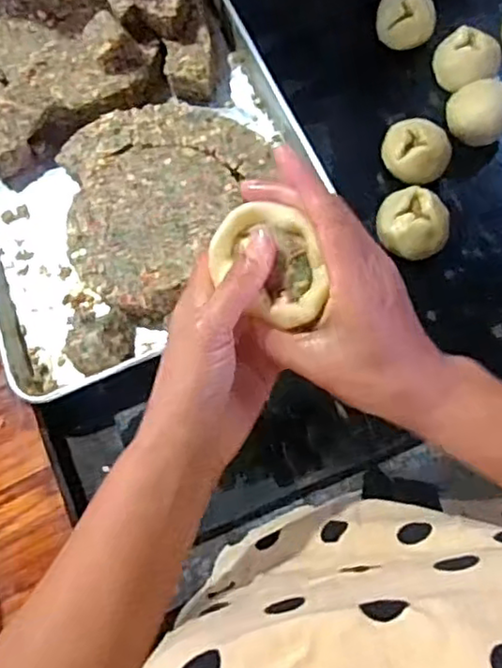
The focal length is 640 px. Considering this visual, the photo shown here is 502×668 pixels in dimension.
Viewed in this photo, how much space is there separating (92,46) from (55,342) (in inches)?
14.26

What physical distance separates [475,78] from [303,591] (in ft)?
2.091

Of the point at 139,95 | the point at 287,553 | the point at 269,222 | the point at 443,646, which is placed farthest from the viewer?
the point at 139,95

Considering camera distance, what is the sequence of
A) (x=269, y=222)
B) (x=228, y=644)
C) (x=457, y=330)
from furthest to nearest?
(x=457, y=330)
(x=269, y=222)
(x=228, y=644)

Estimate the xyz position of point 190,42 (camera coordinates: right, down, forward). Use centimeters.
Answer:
(-7.7, -37.5, 78.3)

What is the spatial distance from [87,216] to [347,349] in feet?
1.476

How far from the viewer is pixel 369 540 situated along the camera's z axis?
15.07 inches

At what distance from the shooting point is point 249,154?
2.326 ft

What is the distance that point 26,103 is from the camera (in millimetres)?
722

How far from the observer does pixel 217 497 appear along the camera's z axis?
67.7 centimetres

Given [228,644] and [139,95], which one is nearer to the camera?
[228,644]

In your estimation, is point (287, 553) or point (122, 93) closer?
point (287, 553)

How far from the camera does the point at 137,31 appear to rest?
0.752 m

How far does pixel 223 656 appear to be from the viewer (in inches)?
10.85

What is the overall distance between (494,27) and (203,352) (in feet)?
2.300

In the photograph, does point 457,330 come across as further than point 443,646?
Yes

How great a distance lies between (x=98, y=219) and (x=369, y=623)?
21.23 inches

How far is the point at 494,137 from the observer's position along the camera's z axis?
0.751 m

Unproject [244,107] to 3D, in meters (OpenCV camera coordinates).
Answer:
(-0.008, -0.291, 0.792)

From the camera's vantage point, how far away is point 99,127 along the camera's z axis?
0.726 metres

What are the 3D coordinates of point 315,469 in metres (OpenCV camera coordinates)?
(0.065, 0.137, 0.676)

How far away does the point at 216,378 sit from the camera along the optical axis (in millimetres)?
343

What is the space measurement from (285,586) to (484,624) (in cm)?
11.4
